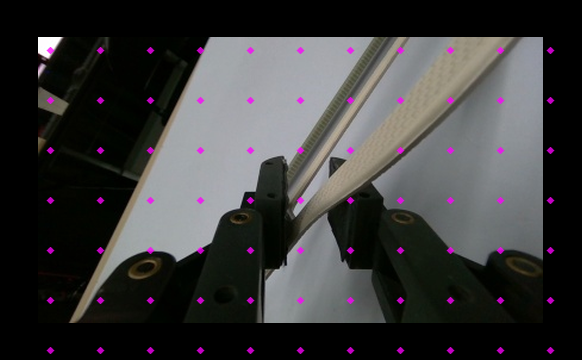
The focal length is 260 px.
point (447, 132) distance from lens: 12.2 cm
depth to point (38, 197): 126.0 cm
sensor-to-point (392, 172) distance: 13.1 cm
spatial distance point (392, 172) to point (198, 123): 26.5 cm
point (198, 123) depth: 32.5 cm
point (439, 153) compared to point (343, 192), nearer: point (343, 192)
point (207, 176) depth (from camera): 25.4 cm
